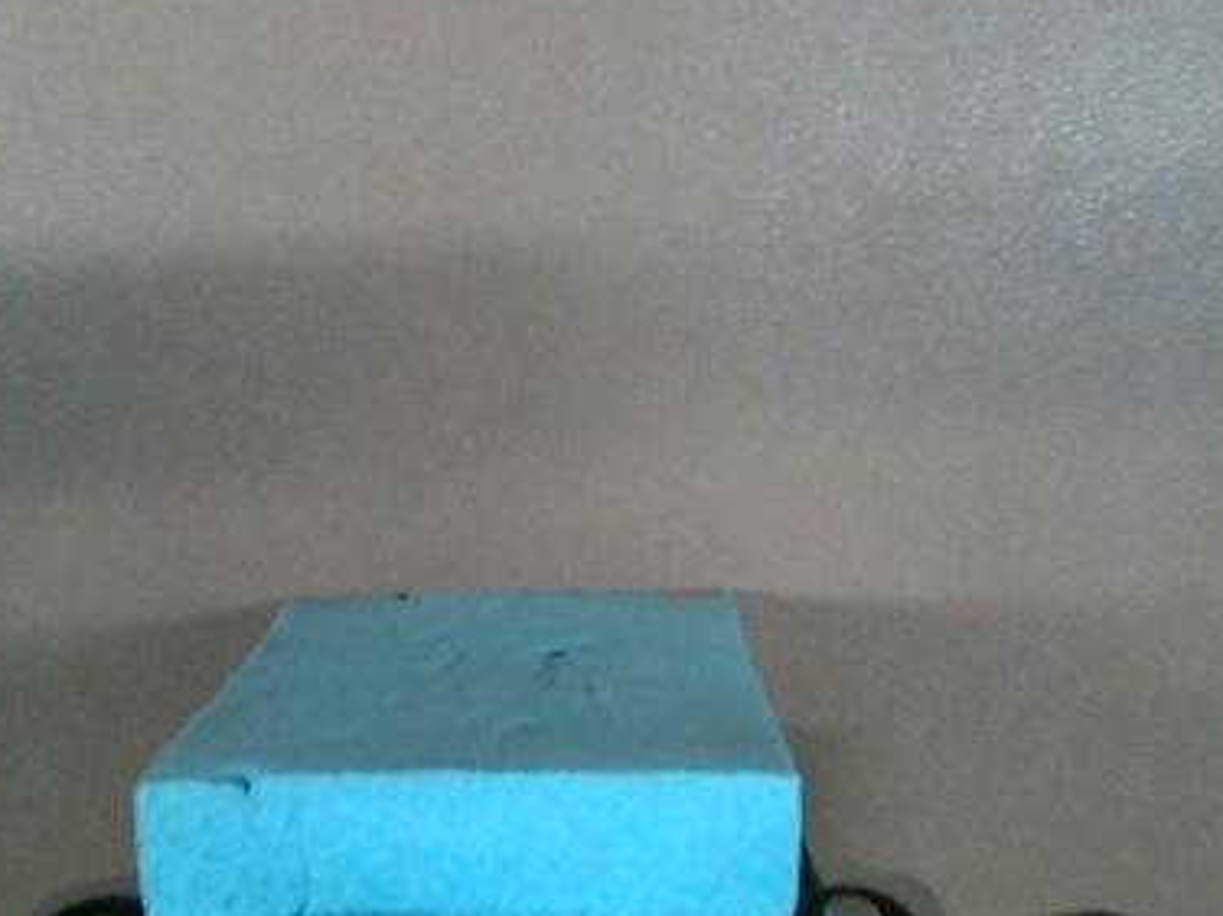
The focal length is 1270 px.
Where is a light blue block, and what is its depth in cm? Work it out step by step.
Location: (468, 764)
Endpoints: (150, 770), (789, 761)
Span in the image = sqrt((789 - 150)^2 + (770 - 761)^2) = 639 px
Physical span: about 5.7 cm
Depth = focal length * physical span / span in the image = 1270 * 5.7 / 639 = 11.3 cm
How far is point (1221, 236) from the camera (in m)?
0.162
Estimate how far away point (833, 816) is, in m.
0.168
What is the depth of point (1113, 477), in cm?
16.4
